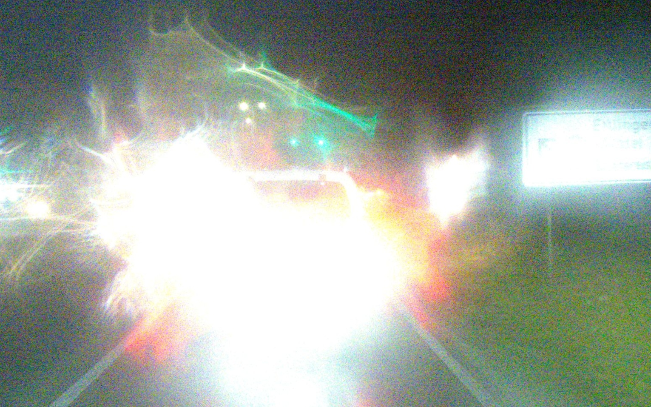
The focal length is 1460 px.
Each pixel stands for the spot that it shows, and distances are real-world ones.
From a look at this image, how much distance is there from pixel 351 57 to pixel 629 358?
3.88 m

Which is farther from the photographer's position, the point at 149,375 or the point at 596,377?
the point at 149,375

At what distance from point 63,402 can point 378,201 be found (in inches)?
166

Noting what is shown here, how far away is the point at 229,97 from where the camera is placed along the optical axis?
13788 mm

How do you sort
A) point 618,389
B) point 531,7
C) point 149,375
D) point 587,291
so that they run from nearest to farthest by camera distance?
point 618,389, point 149,375, point 587,291, point 531,7

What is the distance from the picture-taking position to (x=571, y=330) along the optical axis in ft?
46.3

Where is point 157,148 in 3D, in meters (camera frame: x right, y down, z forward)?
(-1.57, -0.52, 13.68)

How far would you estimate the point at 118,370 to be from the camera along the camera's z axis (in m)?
13.4

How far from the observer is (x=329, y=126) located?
13889 mm

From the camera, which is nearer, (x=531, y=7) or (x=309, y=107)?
(x=309, y=107)

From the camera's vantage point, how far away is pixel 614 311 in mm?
13913

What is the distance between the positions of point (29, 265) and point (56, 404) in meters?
21.3

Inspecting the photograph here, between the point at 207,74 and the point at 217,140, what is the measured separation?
62 centimetres

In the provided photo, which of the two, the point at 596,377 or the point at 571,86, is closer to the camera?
the point at 596,377

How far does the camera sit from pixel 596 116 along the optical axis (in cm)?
1741

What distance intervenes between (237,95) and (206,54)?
0.47 meters

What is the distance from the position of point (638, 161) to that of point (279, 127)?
549 centimetres

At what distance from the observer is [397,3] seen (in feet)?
57.2

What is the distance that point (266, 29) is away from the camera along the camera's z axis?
13.7 meters

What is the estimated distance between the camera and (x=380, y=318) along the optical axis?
45.2ft

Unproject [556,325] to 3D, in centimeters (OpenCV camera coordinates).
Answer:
(242, 127, 1529)

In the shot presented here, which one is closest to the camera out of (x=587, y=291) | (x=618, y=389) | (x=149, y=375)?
(x=618, y=389)

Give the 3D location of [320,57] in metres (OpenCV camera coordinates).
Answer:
(-0.05, -1.37, 13.76)
